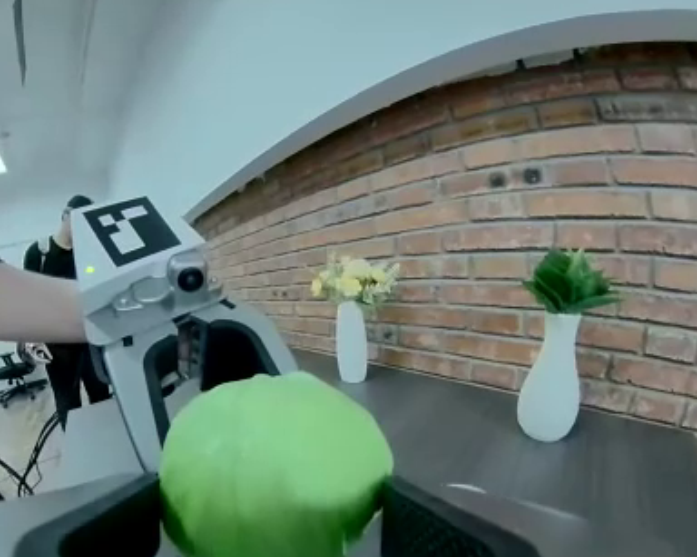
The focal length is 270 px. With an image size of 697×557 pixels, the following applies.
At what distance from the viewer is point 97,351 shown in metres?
0.12

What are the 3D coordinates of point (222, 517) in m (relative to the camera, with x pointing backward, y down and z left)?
(-0.050, 0.064, 0.031)

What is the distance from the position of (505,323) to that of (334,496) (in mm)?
637

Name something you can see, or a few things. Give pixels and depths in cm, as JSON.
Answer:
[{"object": "cabbage", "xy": [273, 474], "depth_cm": 5.9}]

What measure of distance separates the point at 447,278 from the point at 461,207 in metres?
0.16

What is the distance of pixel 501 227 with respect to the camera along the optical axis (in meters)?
0.60

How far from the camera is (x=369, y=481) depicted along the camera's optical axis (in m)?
0.07

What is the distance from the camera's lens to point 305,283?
3.200 feet

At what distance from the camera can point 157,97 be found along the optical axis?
56.24 inches

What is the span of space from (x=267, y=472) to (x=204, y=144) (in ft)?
4.42

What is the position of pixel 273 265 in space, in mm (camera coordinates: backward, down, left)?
(-1087, -57, 297)

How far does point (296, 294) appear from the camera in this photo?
3.313 feet

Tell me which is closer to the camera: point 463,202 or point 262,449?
point 262,449

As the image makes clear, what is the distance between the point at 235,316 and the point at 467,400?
1.827ft

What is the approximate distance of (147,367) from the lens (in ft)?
0.39

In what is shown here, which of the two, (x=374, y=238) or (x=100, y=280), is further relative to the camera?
(x=374, y=238)

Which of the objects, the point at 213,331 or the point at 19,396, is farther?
the point at 19,396

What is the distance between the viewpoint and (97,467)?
0.27 m
